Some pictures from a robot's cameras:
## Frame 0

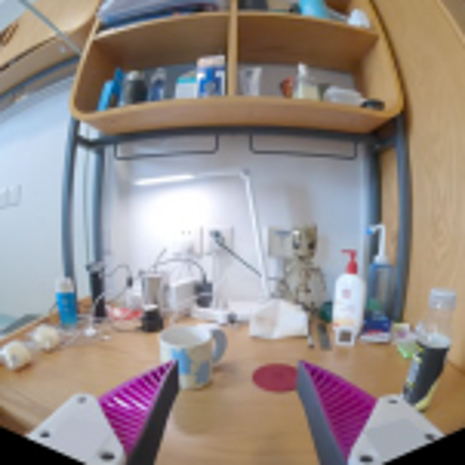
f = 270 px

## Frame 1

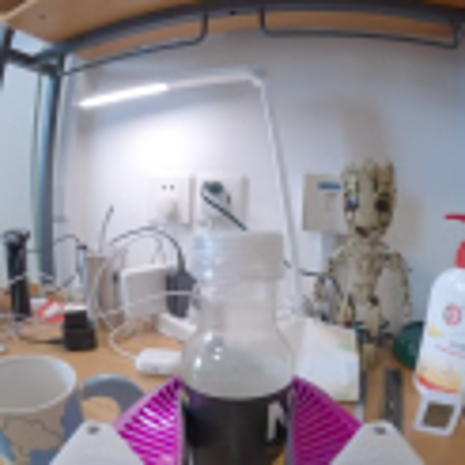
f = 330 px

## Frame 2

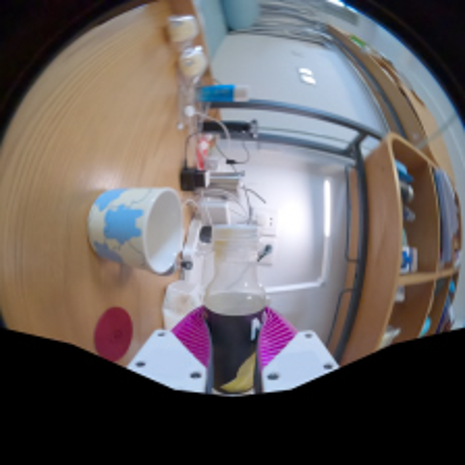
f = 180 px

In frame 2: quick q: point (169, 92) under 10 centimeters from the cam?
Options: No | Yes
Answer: No
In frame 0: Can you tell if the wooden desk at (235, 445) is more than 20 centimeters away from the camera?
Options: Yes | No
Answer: Yes
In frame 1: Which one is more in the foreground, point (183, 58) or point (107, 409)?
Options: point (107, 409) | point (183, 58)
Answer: point (107, 409)
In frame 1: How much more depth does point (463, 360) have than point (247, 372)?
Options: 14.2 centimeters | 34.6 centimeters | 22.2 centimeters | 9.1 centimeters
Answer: 14.2 centimeters
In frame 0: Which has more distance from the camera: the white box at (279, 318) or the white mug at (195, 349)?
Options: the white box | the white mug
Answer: the white box
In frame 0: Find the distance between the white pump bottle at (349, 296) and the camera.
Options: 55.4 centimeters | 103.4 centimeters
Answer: 55.4 centimeters
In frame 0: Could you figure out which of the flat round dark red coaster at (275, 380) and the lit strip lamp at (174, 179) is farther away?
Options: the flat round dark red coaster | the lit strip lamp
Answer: the lit strip lamp
